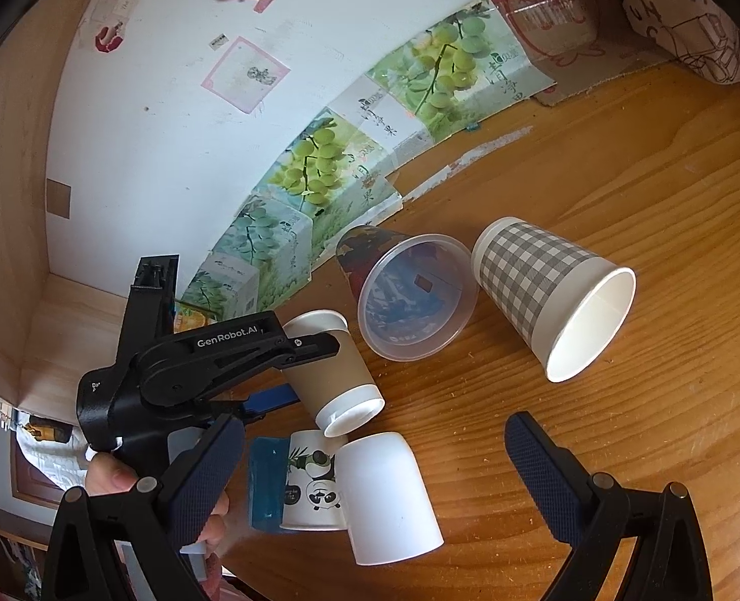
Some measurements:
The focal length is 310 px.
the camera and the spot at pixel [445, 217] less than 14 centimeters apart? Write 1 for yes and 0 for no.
0
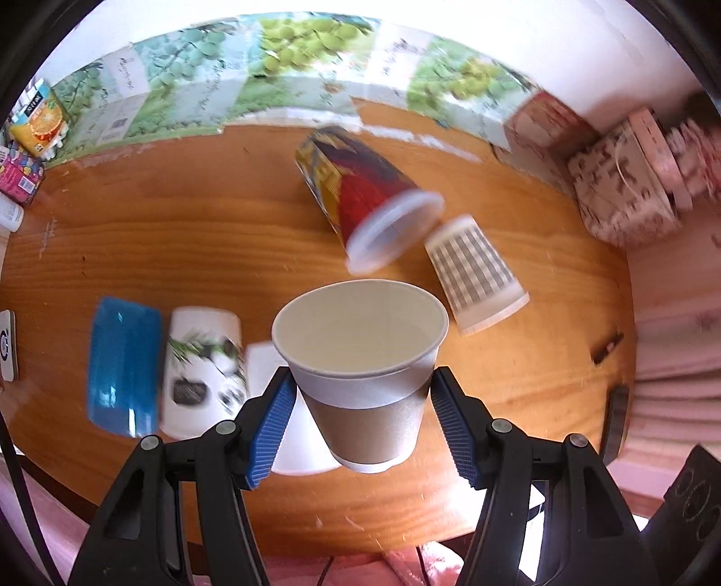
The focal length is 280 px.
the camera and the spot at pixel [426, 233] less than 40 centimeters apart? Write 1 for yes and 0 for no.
1
